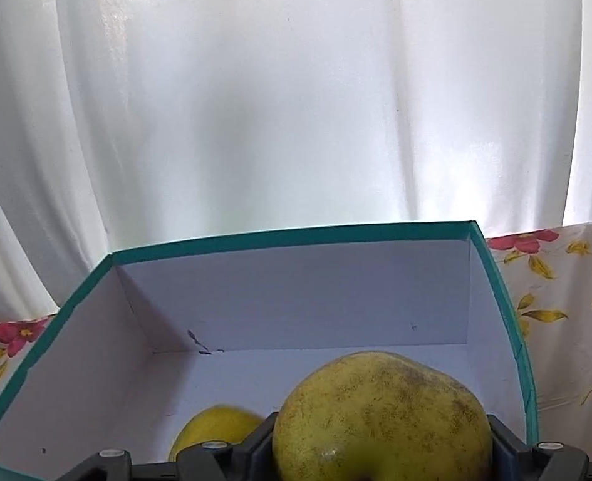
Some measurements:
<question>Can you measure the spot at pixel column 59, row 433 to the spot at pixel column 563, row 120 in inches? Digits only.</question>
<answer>20.1</answer>
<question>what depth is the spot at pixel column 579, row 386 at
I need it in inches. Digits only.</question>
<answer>10.8</answer>
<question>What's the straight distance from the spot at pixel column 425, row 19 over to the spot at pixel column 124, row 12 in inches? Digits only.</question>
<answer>10.2</answer>
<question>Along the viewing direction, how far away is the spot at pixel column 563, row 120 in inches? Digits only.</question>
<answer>15.7</answer>
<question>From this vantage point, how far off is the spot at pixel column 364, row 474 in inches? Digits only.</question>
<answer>3.4</answer>
